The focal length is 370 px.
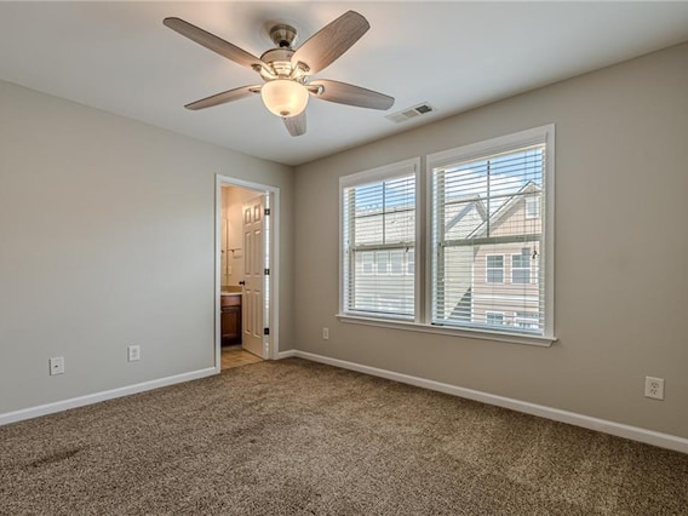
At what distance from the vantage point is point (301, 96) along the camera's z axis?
6.61 ft

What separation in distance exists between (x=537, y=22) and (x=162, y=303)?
360 cm

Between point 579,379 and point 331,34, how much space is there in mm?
2673

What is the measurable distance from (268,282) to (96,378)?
202 centimetres

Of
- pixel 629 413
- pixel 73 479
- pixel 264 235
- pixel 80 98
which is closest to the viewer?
pixel 73 479

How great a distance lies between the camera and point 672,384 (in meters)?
2.27

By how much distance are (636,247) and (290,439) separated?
2.54 meters

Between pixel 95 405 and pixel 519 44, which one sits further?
pixel 95 405

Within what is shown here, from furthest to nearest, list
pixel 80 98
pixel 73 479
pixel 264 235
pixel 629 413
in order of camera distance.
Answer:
pixel 264 235
pixel 80 98
pixel 629 413
pixel 73 479

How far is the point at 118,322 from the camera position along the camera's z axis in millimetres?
3207

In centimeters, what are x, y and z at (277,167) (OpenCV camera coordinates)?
(-83, -113, 462)

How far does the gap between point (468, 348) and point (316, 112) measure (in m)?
2.38

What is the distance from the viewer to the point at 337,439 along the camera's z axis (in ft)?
7.89

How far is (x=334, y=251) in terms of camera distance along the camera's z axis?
4307mm

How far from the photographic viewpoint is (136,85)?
2701 mm

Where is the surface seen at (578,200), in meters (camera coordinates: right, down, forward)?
(1.64, -0.40, 2.63)

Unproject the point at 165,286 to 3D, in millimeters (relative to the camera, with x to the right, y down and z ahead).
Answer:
(-1720, 274, 3542)

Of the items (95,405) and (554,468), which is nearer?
(554,468)

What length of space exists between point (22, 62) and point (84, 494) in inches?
105

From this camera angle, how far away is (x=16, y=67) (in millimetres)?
2465

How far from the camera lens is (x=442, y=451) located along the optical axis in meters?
2.24

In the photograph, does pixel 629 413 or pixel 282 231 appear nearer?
pixel 629 413

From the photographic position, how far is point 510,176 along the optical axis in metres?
2.98
